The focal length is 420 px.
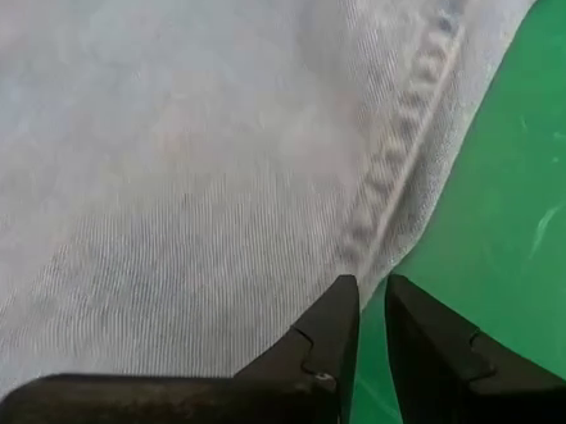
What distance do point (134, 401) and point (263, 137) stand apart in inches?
4.31

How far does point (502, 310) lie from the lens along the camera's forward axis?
0.398ft

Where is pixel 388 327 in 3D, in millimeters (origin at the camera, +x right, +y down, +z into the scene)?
(25, 27, 94)

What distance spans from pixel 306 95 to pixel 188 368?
0.093m

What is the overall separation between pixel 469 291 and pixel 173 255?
9.2 cm

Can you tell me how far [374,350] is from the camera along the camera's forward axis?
0.400 feet

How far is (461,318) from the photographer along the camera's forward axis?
75 mm

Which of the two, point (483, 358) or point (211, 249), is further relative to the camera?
point (211, 249)

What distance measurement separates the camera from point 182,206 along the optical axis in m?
0.134

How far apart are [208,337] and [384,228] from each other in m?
0.061

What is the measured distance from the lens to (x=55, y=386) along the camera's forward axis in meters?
0.037

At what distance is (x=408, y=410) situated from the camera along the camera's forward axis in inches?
3.09

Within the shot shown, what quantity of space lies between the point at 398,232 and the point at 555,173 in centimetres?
5.9

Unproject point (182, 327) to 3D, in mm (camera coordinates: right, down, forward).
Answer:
(-29, 34, 125)

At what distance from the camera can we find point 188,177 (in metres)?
0.137

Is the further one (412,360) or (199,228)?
(199,228)

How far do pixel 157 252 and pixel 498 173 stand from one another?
0.374 feet

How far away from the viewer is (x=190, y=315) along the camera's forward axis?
4.94 inches

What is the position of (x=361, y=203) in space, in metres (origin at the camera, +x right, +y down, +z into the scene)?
(0.024, -0.003, 0.126)

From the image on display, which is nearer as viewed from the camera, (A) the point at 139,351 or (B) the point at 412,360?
(B) the point at 412,360

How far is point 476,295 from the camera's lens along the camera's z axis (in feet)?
0.406
